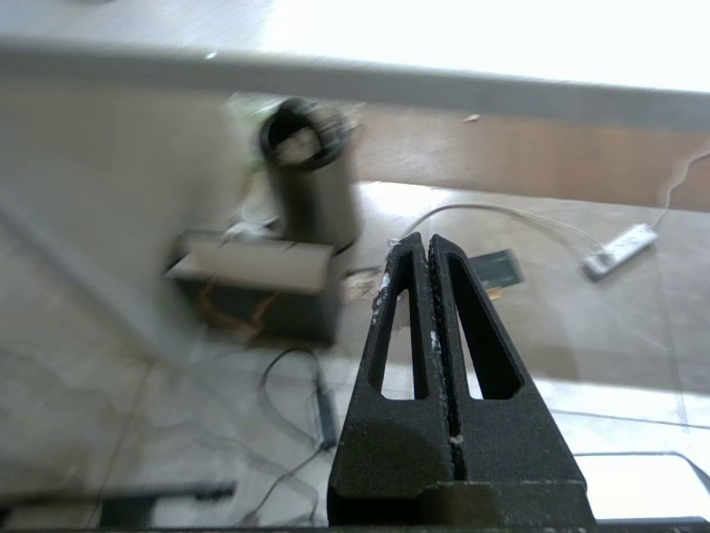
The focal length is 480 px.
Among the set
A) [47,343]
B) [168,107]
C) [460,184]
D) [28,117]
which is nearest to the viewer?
[28,117]

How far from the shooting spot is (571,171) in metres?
1.53

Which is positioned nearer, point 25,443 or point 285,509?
point 285,509

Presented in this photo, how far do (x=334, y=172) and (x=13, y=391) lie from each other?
86.7 centimetres

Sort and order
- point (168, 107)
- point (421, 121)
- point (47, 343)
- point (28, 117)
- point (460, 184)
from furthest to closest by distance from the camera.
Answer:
point (421, 121) → point (460, 184) → point (47, 343) → point (168, 107) → point (28, 117)

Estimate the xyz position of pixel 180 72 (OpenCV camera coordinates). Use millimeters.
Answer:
(-133, -149, 378)

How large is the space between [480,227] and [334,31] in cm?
100.0

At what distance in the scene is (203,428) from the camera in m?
1.04

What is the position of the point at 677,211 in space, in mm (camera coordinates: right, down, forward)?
(903, -155, 1304)

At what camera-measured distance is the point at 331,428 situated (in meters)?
1.02

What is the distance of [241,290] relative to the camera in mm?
958

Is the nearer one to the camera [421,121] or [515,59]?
[515,59]

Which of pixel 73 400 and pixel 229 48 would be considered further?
pixel 73 400

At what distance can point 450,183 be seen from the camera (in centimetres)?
151.3

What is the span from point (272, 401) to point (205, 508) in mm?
238

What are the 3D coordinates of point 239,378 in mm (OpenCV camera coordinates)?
(-259, 250, 1099)

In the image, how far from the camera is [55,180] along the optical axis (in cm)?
66.9

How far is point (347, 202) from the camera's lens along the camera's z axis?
1179 mm

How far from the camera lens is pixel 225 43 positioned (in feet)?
1.19

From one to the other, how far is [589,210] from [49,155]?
4.086 feet

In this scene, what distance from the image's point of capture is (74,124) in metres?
0.69

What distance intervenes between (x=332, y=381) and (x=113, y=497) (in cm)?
46.4

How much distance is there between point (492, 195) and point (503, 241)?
6.61 inches
